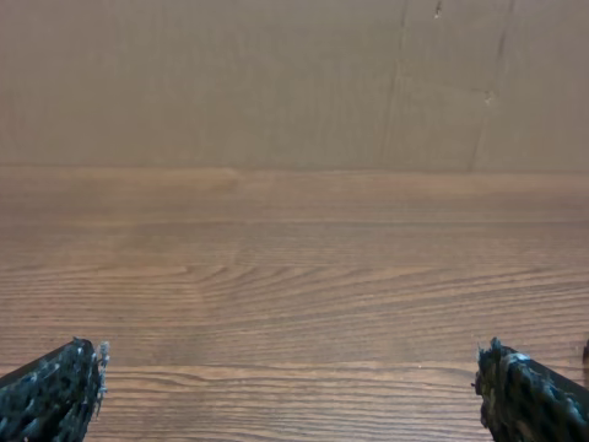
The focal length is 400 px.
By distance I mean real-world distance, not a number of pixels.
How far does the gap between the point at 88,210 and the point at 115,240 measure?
89 millimetres

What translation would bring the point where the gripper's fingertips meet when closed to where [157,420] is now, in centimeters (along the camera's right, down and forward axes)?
(-8.9, 9.7, 16.4)

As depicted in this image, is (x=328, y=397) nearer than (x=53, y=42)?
Yes

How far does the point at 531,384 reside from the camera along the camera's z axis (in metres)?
0.078

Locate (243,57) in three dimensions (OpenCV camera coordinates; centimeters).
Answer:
(-7.0, -22.6, 55.0)

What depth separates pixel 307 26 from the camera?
53.3cm

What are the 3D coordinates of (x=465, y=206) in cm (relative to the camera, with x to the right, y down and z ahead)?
(22.8, -1.9, 52.9)

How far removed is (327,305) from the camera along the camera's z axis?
360mm

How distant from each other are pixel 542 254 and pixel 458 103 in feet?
0.860

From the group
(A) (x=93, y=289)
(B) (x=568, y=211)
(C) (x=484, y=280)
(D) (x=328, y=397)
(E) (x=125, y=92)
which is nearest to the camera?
(D) (x=328, y=397)

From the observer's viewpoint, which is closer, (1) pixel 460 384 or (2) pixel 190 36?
(1) pixel 460 384

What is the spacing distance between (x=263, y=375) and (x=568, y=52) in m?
0.603

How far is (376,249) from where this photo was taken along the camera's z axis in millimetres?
437

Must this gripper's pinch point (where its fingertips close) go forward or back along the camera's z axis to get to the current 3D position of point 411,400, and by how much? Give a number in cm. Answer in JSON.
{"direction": "forward", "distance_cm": 18.1}

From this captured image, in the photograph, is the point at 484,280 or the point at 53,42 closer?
the point at 484,280

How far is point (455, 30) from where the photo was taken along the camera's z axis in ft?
1.769

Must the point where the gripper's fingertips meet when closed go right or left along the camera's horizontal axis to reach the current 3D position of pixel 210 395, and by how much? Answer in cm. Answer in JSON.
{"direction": "left", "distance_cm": 5.8}

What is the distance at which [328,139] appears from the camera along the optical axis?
610 millimetres

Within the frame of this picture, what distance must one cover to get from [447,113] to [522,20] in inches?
5.90

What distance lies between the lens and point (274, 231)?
1.525 ft

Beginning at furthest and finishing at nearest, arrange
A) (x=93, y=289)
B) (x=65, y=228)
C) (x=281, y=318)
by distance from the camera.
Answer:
(x=65, y=228) → (x=93, y=289) → (x=281, y=318)

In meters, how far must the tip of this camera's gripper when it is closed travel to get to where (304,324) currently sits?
0.249

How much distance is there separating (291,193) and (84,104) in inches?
12.96

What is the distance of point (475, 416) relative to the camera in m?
0.267

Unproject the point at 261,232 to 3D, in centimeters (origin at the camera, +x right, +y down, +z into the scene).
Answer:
(-3.7, 1.3, 46.2)

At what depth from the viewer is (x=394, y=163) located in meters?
0.632

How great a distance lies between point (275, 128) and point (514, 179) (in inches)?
14.90
